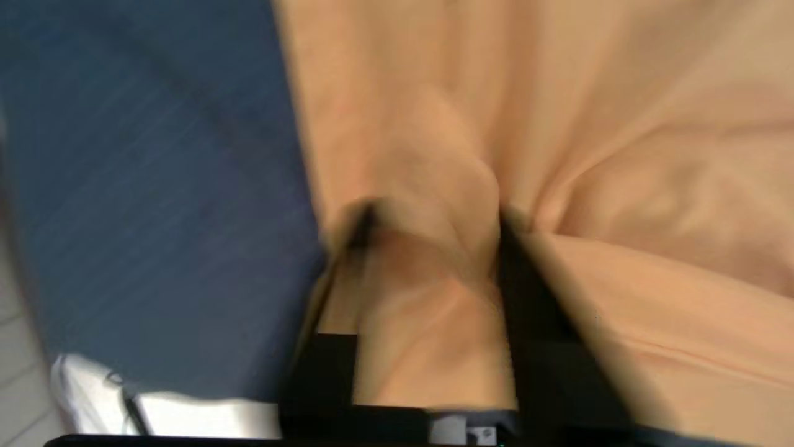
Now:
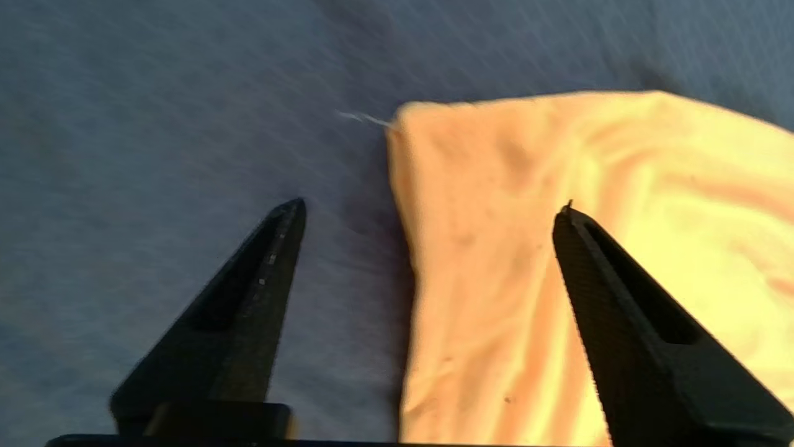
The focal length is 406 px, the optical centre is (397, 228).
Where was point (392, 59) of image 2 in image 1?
out of view
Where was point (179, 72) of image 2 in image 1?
out of view
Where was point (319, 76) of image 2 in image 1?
out of view
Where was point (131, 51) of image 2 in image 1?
out of view
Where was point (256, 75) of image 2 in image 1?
out of view
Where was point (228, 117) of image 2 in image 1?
out of view
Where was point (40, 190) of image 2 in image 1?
out of view
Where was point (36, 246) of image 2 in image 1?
out of view
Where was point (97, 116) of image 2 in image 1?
out of view
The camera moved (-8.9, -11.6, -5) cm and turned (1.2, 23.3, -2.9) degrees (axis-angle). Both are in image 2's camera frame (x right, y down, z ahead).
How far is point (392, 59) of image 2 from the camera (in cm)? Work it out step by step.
Match in image 1: out of view, so can't triangulate
Estimated depth ≈ 12.4 cm
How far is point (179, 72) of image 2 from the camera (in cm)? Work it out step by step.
Match in image 1: out of view, so can't triangulate
Estimated depth ≈ 10.7 cm
